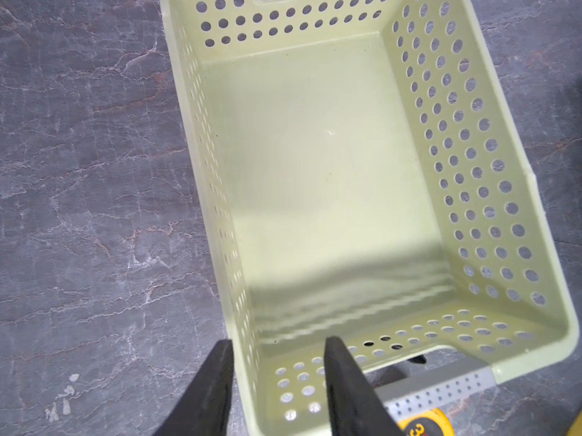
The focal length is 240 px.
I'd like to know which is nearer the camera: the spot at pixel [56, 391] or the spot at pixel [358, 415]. The spot at pixel [358, 415]
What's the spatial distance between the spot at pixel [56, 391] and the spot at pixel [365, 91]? 37 cm
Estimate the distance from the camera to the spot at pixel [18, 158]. 20 cm
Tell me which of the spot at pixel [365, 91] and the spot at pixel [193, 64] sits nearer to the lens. The spot at pixel [193, 64]
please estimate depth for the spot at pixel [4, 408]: 18 cm
